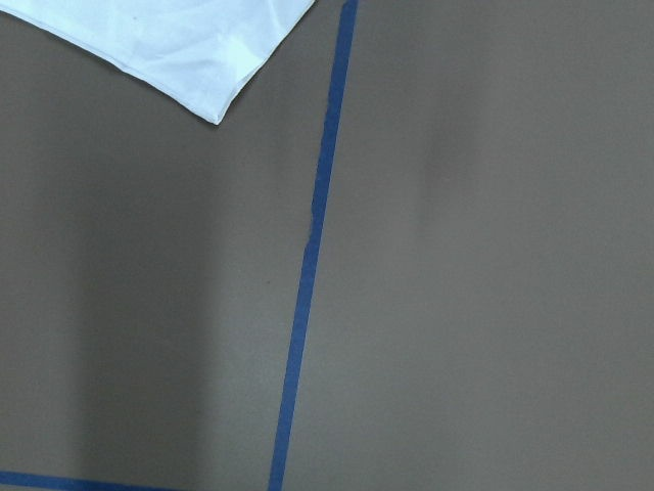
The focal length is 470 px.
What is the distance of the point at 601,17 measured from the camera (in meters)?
0.317

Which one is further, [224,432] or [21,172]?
[224,432]

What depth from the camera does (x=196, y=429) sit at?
1.099 ft

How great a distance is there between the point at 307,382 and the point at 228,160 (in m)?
0.164

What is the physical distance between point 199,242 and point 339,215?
0.096 m

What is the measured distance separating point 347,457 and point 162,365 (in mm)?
149

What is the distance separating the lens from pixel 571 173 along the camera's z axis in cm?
33.0

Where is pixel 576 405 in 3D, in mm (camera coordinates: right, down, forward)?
(187, 121, 354)

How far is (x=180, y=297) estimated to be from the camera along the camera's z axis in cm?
32.2

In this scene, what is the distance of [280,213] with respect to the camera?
12.59 inches

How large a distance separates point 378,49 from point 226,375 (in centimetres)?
24.4

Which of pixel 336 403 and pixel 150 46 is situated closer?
pixel 150 46

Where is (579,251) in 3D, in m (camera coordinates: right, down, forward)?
(0.180, 0.005, 0.338)

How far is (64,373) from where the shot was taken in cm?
32.3

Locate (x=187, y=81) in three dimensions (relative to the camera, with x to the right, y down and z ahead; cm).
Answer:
(-9.0, -10.4, 30.3)

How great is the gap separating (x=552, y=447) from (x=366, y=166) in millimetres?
254

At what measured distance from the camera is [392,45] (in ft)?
1.017

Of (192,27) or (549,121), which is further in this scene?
(549,121)

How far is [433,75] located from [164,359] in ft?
0.873

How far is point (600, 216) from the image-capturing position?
1.101ft

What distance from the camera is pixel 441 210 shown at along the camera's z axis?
0.327 metres
